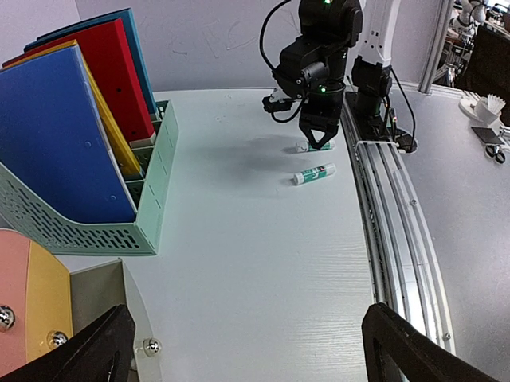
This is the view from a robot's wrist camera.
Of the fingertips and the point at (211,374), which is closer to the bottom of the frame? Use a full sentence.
The point at (211,374) is closer to the bottom edge than the fingertips.

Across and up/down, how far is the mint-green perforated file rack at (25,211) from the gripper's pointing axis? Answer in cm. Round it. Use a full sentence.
The gripper should go 33 centimetres to the left and 8 centimetres down.

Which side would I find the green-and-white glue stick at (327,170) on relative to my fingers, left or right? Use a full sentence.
Relative to the gripper, the green-and-white glue stick at (327,170) is on the right.

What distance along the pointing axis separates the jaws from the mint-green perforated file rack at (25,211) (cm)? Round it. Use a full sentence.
Along the tool axis, the mint-green perforated file rack at (25,211) sits beyond the tool tip by 20 centimetres.

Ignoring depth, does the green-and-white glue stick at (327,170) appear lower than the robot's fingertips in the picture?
No.

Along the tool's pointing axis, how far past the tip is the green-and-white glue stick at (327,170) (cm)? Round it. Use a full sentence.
For the fingertips to be even with the green-and-white glue stick at (327,170), the arm must advance 40 centimetres.

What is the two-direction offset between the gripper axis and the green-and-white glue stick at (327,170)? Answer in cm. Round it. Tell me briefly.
Move 15 centimetres to the right and 10 centimetres down.

